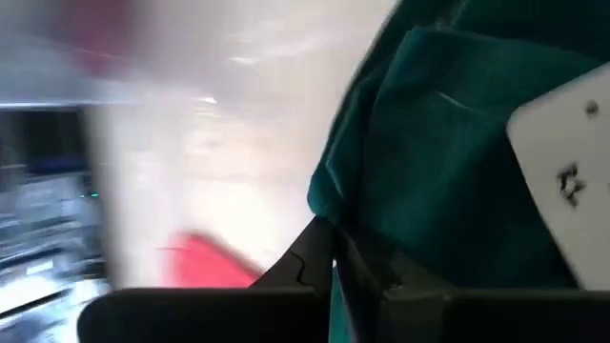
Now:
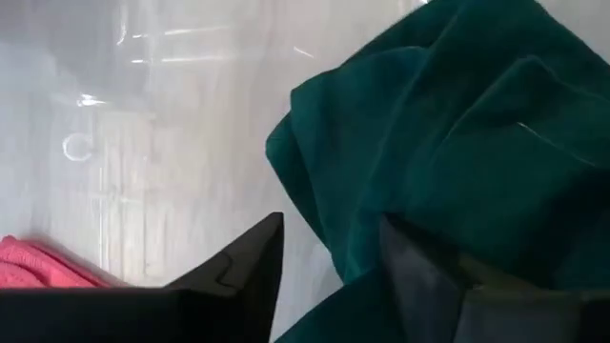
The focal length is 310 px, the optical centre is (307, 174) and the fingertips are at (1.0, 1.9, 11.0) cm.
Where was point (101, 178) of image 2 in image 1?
[223, 167]
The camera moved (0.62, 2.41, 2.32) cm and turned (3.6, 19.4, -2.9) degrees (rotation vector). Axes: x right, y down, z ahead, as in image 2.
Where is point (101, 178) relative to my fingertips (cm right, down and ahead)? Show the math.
Same point in image 1: (223, 167)
Lens distortion: small
Corrected for the turn = (223, 167) rotated by (-3.6, -19.4, 2.9) degrees = (94, 179)
Parallax in x = 94 - 101 = -7 px, too small to triangulate
Depth by eye ≈ 19.4 cm
Right of the camera = (x - centre x) · depth / focal length = (101 - 307) · 19.4 / 310 = -12.9 cm
Down from the camera = (y - centre y) · depth / focal length = (178 - 174) · 19.4 / 310 = 0.3 cm
From the fingertips = (right, down, depth) - fingertips = (-12.9, 0.3, 19.4) - (1.0, 1.9, 11.0) = (-13.9, -1.6, 8.4) cm
Between the fingers? no
